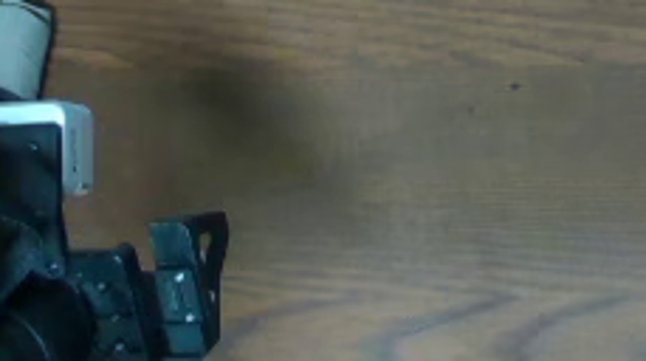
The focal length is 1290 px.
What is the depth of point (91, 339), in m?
0.58
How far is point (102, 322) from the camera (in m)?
0.58
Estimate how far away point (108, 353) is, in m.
0.59
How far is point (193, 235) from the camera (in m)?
0.59
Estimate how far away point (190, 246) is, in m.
0.59
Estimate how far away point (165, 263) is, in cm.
59.4
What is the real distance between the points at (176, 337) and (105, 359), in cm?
3.3
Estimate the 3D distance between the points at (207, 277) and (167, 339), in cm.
4.4
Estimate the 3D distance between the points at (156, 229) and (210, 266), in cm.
5.8
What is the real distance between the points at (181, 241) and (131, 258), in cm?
2.5
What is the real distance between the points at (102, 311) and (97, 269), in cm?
2.1
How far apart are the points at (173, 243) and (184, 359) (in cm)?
5.7
